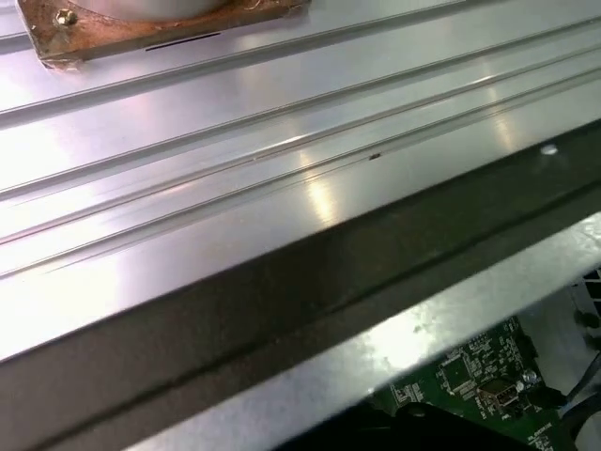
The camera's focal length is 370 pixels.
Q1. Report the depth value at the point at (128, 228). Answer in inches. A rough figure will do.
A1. roughly 8 inches

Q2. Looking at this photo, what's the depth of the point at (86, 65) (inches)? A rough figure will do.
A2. roughly 8 inches

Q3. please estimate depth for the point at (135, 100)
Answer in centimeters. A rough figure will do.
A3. roughly 21 centimeters

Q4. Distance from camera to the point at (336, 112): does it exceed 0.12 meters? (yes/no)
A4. yes

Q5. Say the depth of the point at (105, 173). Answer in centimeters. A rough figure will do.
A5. roughly 20 centimeters

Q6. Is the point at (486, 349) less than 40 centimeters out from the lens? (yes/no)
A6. yes

